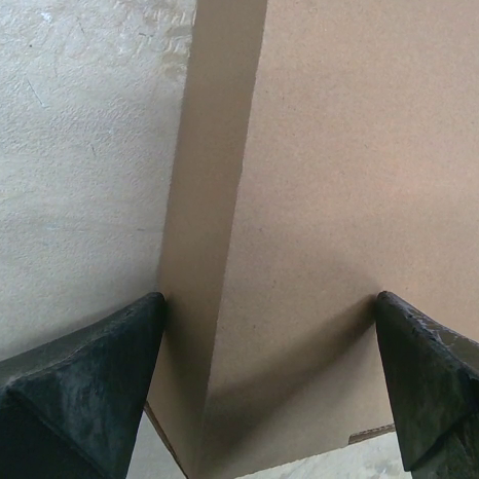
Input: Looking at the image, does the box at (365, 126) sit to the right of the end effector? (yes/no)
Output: Yes.
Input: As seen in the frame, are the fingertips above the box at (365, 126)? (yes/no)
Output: No.
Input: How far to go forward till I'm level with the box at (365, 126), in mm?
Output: I'd say 36 mm.
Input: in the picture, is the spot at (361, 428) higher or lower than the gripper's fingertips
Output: The spot at (361, 428) is lower in the picture.
